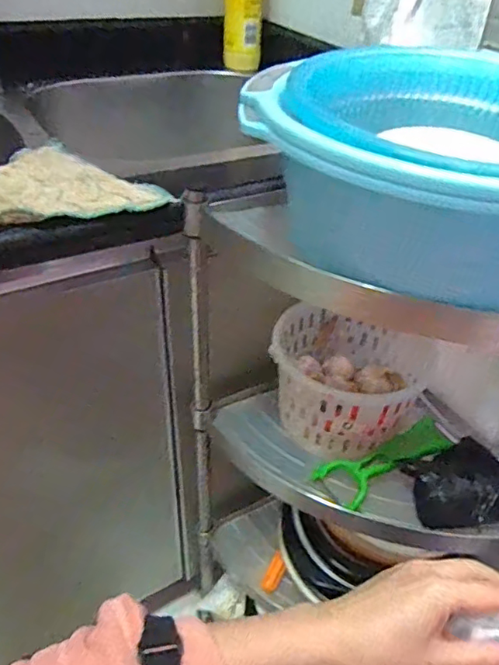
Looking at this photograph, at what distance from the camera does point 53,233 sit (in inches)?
17.82

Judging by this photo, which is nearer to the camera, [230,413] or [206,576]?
[230,413]

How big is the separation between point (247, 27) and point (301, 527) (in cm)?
73.0

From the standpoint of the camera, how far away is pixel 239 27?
83.0cm

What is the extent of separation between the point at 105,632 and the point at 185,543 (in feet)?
1.799

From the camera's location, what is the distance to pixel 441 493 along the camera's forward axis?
1.654 ft

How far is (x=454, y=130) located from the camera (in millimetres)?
440

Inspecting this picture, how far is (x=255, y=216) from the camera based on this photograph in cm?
49.9

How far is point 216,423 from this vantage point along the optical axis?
63.2cm

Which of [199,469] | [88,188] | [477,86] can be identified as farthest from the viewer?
[199,469]

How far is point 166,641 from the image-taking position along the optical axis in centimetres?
33.2

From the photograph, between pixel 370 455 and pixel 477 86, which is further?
pixel 370 455

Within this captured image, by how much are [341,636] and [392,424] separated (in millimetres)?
269

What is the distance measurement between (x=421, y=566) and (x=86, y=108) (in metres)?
0.693

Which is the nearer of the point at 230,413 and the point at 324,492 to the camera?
the point at 324,492

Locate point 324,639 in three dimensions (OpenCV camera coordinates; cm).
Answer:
(4.7, 19.5, 33.4)

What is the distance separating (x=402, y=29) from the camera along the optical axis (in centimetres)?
61.9

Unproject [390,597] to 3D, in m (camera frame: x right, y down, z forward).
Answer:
(0.092, 0.172, 0.340)

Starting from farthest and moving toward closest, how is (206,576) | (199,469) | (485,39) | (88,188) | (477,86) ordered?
(206,576), (199,469), (485,39), (88,188), (477,86)

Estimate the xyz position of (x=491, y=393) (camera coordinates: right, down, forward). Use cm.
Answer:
(28.5, 7.3, 62.2)

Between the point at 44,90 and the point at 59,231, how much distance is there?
1.175ft

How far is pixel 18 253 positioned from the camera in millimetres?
445

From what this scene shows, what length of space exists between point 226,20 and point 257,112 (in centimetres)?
57.2
